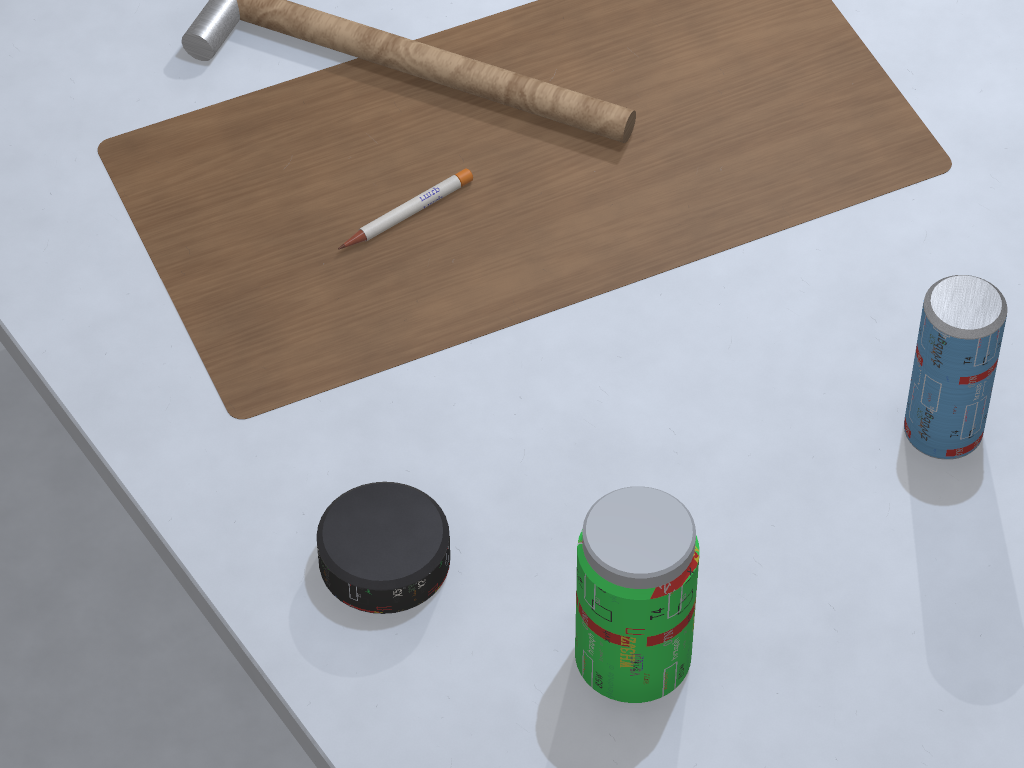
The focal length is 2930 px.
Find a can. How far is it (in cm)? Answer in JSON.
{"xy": [954, 366], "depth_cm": 186.4}
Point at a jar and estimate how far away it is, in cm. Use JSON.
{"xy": [636, 594], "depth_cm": 173.1}
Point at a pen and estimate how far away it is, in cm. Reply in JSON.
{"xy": [410, 207], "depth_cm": 207.4}
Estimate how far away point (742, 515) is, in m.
1.917
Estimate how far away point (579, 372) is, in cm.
199.3
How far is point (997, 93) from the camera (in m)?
2.156
